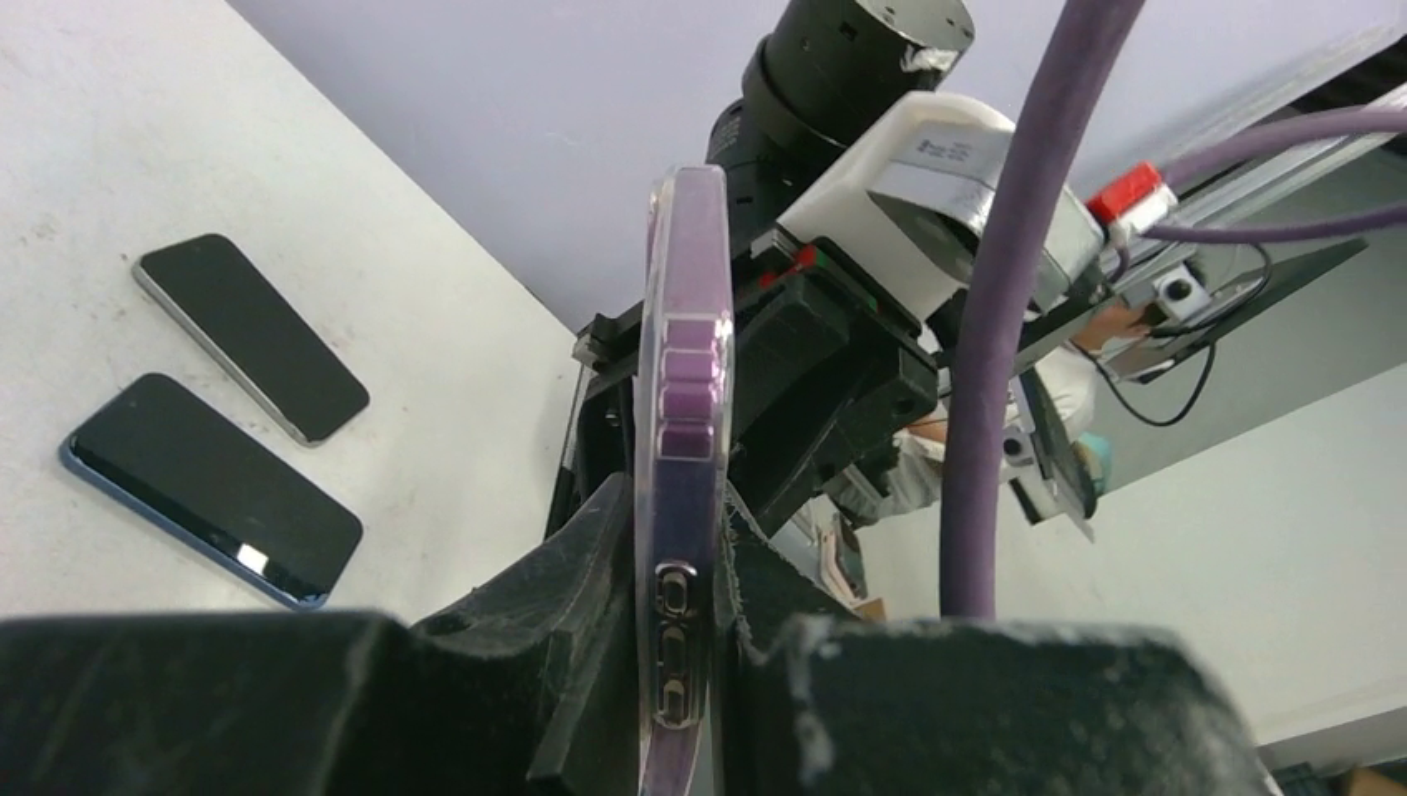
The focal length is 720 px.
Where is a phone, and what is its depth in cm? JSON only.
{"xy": [158, 448], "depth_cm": 36.6}
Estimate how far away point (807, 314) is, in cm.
18.7
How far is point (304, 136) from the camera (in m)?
0.600
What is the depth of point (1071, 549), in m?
2.481
